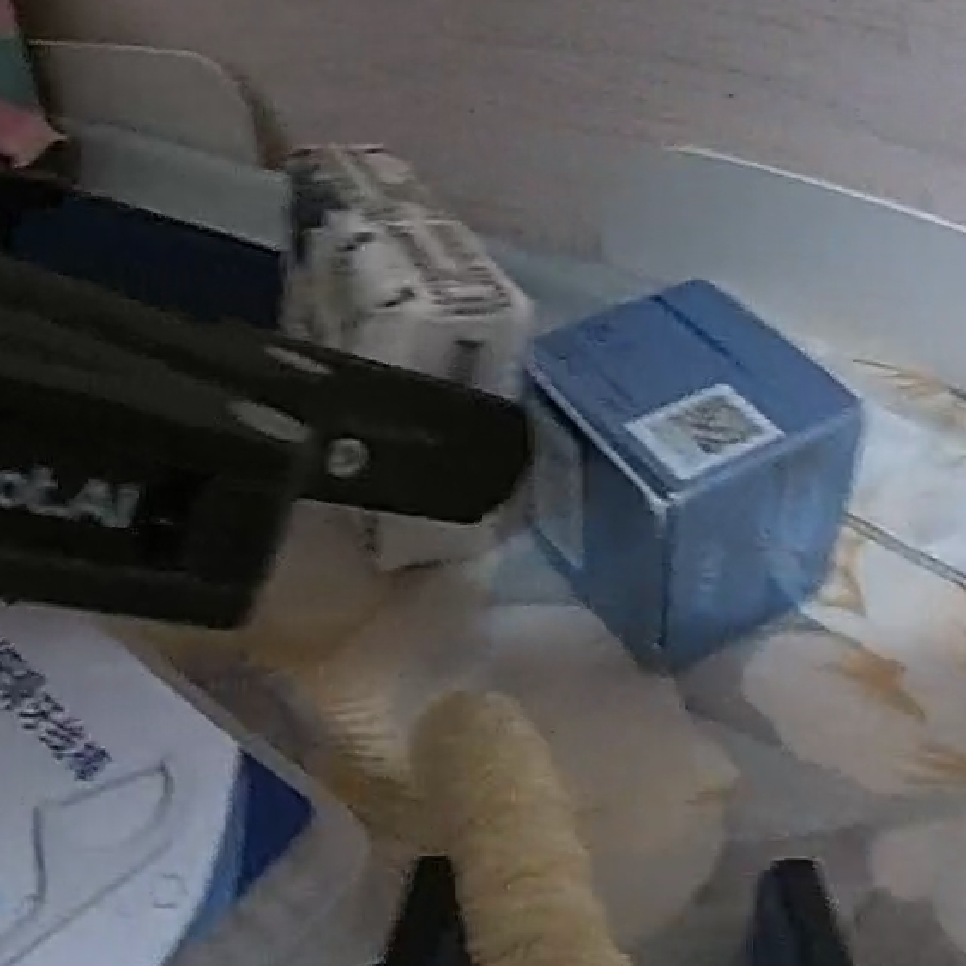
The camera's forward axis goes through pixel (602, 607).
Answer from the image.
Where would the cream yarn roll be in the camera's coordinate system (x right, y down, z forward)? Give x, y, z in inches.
-0.3, 1.5, 4.8
